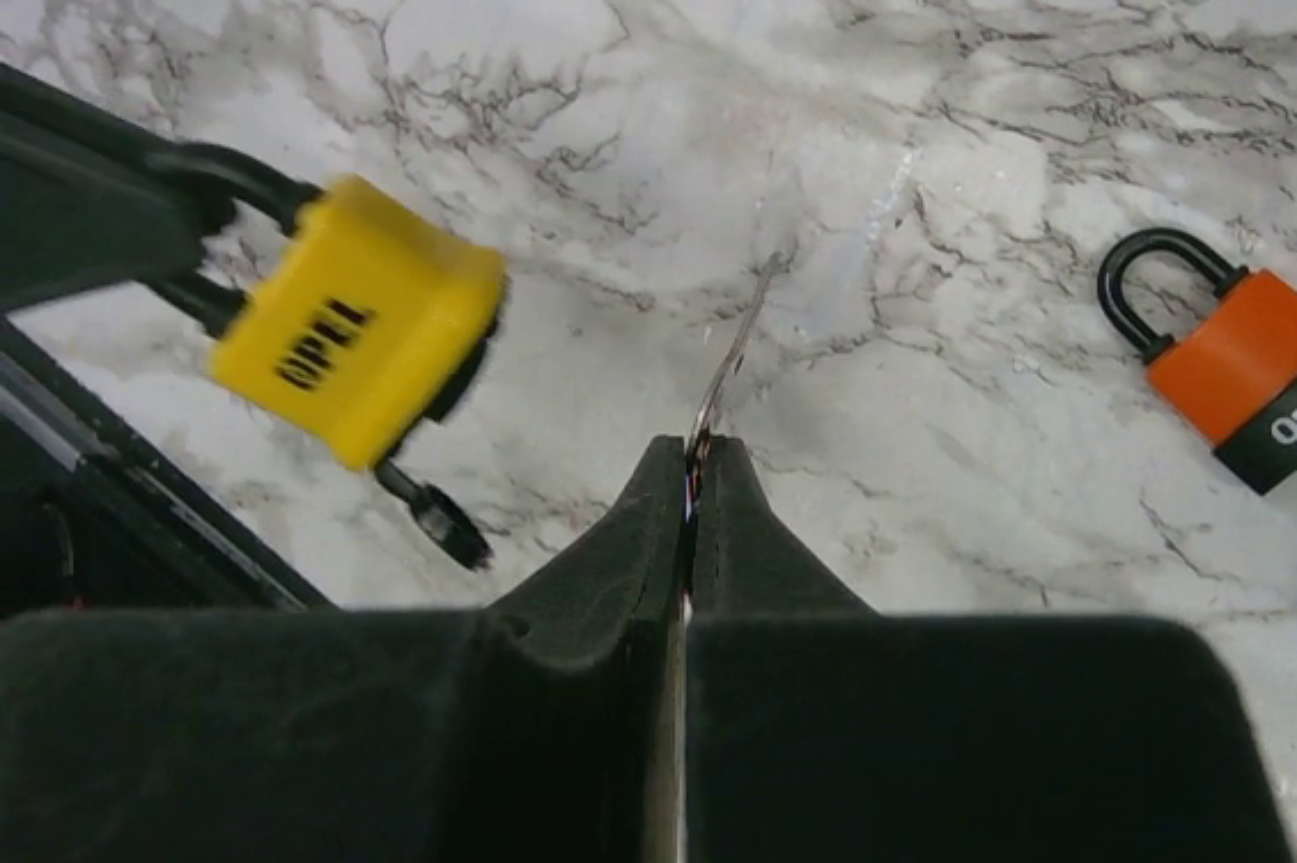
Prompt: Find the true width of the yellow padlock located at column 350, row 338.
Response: Around 34 mm

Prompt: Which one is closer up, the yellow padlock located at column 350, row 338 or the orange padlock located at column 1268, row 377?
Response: The yellow padlock

